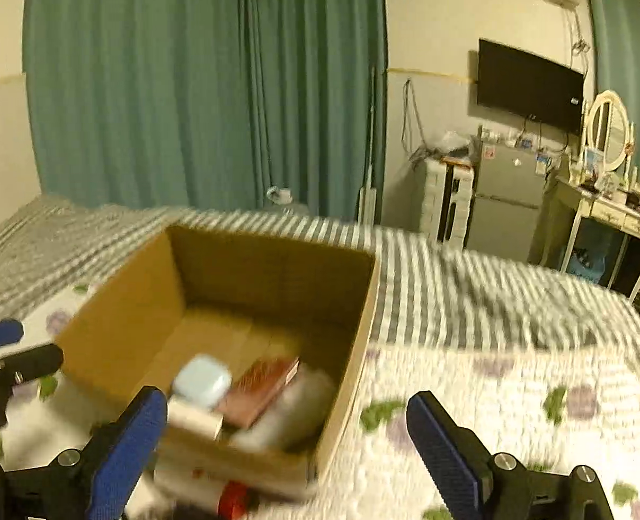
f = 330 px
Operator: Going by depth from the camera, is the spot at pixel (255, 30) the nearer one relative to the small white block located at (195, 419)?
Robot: No.
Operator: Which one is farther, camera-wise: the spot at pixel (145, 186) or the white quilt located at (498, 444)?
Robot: spot at pixel (145, 186)
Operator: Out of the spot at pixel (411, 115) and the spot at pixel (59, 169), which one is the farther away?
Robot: spot at pixel (411, 115)
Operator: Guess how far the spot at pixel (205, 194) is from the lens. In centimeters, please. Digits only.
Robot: 176.7
